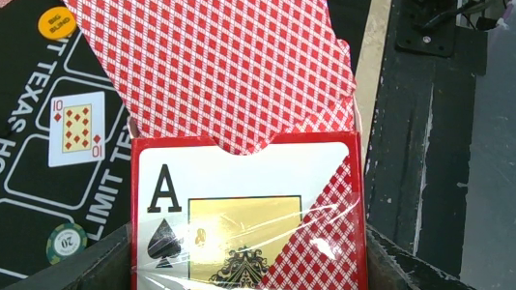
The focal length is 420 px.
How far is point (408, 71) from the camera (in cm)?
50.5
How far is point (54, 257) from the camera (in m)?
0.414
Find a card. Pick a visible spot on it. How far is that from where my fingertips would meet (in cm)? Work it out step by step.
Where the fingertips would meet: at (251, 223), depth ~ 14.8 cm
Card: at (78, 110), depth ~ 48.4 cm
Ahead = object depth - fingertip depth = 48.4 - 14.8 = 33.6 cm
Right of the fingertips ~ -22.1 cm
Down from the fingertips ~ -7.7 cm
Total distance = sqrt(ahead**2 + right**2 + down**2) = sqrt(33.6**2 + (-22.1)**2 + (-7.7)**2) = 40.9 cm
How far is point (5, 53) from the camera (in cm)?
51.1
